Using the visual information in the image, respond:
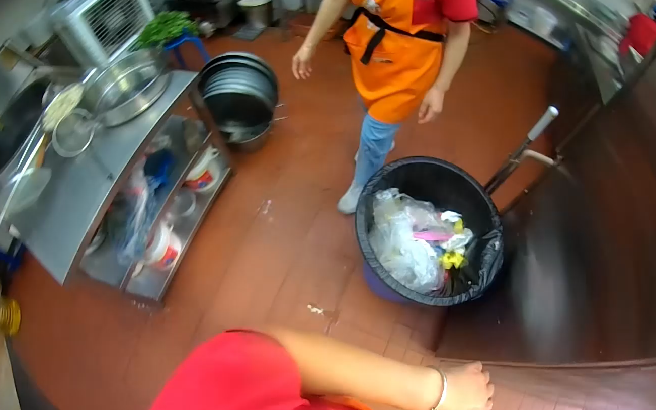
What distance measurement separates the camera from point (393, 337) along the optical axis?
1.314m

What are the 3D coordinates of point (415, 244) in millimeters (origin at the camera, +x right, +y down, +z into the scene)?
(317, 137, 1084)

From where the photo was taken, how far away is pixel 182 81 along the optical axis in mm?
1137

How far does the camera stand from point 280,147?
5.785ft

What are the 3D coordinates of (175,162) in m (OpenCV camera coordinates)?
(-0.710, -0.216, 1.318)

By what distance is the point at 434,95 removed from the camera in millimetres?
925

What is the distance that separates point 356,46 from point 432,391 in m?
1.036

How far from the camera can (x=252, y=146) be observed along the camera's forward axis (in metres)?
1.721

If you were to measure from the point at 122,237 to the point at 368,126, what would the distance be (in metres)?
1.094

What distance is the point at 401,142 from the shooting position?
5.320ft

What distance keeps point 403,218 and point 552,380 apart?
0.951m

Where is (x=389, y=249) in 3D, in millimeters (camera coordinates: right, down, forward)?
(223, 160, 1097)

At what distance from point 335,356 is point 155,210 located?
1152 mm

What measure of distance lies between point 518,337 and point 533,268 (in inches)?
10.73

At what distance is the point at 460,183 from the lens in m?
1.072

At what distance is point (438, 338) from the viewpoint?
125.8 cm

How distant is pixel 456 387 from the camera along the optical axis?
12.14 inches

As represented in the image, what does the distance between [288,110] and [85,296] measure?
1.675 metres
